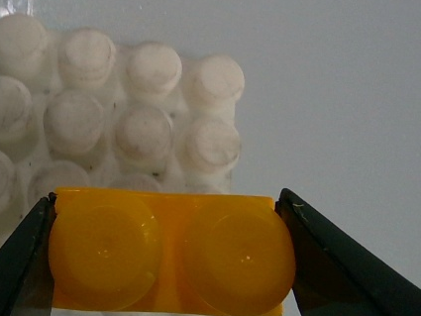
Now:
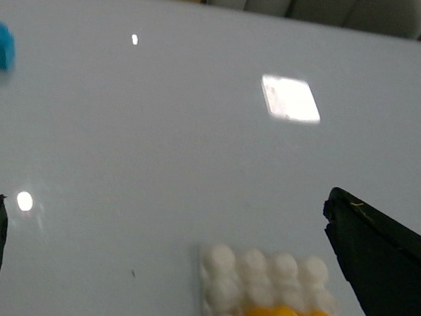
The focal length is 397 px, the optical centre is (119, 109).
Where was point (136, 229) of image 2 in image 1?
out of view
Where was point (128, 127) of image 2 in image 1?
out of view
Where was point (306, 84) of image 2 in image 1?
out of view
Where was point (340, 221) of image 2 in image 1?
on the gripper
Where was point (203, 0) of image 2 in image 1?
out of view
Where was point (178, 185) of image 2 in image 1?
out of view
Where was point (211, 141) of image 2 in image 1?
out of view
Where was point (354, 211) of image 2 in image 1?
on the gripper
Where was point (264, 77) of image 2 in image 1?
out of view
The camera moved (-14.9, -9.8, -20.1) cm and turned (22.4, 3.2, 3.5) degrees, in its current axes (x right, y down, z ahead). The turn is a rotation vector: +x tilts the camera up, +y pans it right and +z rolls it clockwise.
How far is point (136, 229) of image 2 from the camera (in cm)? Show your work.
In image 1: out of view, so can't triangulate
Depth by eye: about 40.4 cm
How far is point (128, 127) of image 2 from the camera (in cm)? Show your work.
In image 1: out of view, so can't triangulate
Depth by eye: about 49.7 cm
